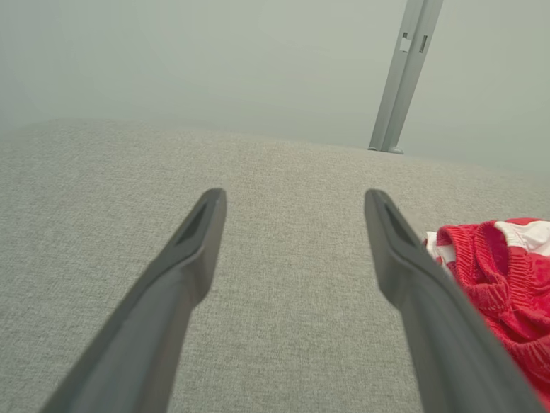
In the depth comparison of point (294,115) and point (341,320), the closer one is point (341,320).
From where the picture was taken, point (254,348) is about 0.22 m away.
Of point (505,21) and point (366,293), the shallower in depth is point (366,293).
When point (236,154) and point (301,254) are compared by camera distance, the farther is point (236,154).
